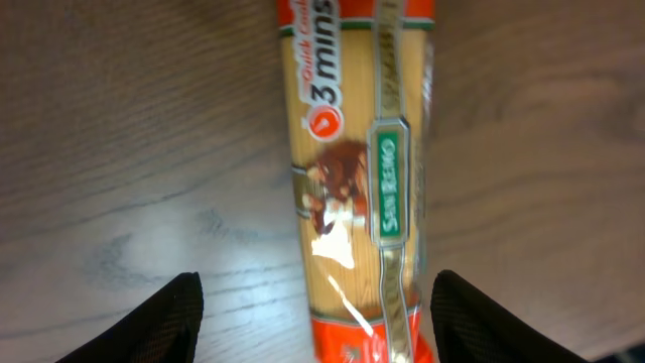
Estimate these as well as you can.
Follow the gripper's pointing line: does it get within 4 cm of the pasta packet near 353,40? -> nope
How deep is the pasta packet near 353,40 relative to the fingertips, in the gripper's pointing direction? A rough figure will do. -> 11 cm
